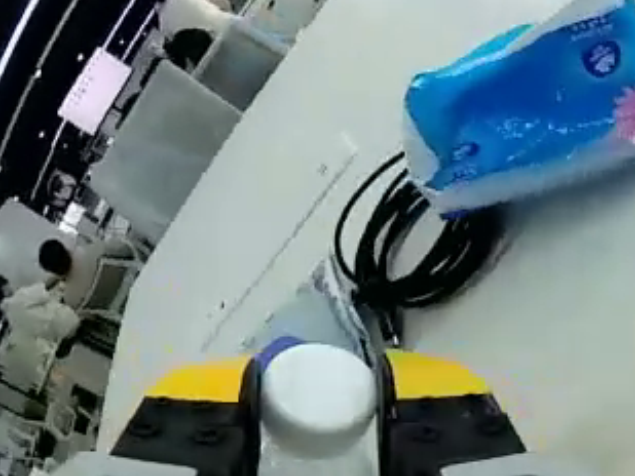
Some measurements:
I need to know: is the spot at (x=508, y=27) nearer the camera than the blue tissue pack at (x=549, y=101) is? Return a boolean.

false

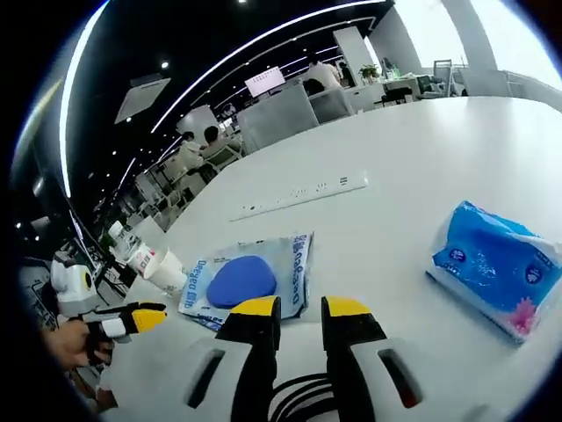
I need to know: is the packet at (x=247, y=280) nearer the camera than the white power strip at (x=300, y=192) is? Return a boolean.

true

